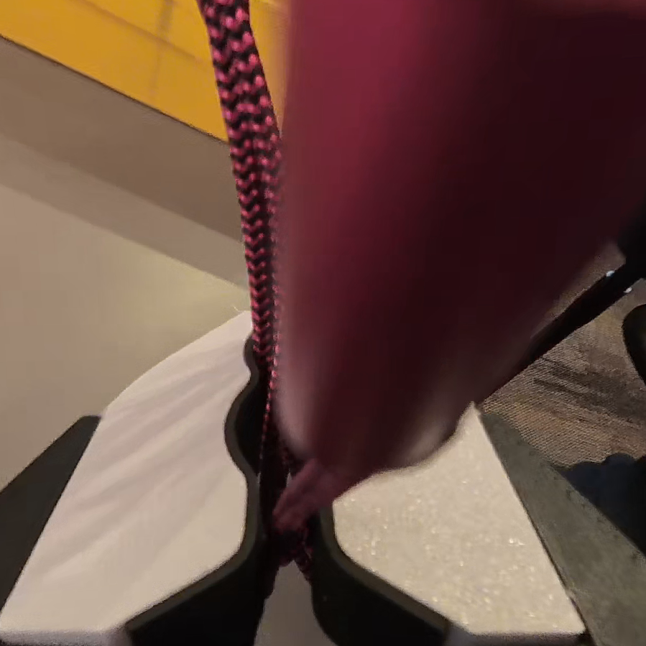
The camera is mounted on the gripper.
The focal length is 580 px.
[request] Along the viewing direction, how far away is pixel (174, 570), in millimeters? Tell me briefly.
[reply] Seen from the camera, pixel (174, 570) lies at a depth of 66 millimeters.
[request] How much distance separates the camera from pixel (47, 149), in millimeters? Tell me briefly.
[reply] Relative to the camera, pixel (47, 149) sits at a depth of 340 millimeters.
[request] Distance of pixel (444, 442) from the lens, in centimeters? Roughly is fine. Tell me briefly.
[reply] Looking through the camera, pixel (444, 442) is about 8 centimeters away.
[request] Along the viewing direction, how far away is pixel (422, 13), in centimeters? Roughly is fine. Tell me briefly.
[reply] Measured from the camera, pixel (422, 13) is 4 centimeters away.
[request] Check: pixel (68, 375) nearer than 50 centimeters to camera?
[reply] Yes.
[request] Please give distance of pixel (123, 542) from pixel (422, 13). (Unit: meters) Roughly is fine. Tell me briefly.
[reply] Going straight from pixel (123, 542) to pixel (422, 13) covers 0.06 meters.
